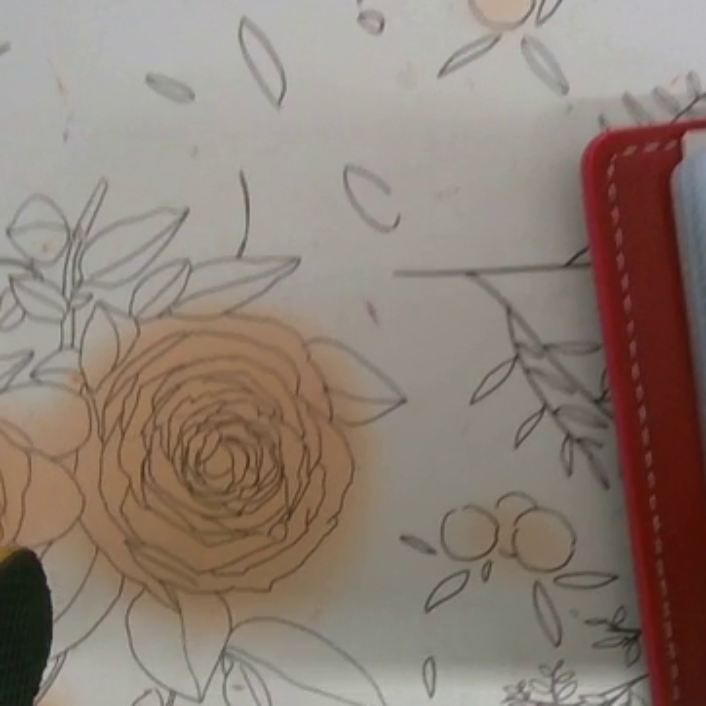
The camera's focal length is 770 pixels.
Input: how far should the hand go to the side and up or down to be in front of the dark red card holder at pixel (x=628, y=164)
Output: 2.9cm to the right and 4.3cm up.
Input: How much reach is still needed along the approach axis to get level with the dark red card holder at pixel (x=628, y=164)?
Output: I'd say 3.3cm.
